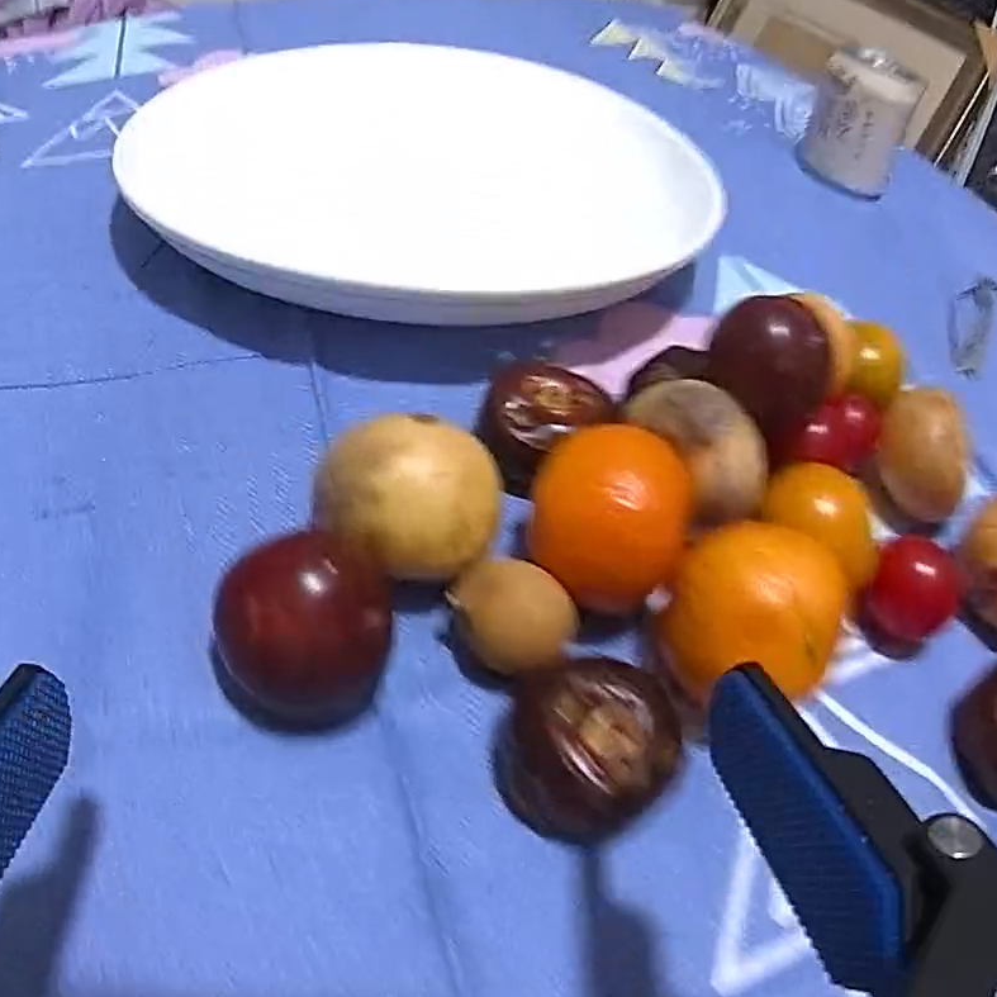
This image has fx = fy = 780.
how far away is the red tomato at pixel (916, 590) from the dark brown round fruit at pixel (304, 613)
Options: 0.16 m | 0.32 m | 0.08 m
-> 0.16 m
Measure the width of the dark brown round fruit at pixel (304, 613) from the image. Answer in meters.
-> 0.04 m
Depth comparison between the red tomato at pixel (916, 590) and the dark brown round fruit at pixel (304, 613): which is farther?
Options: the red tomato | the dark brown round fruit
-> the red tomato
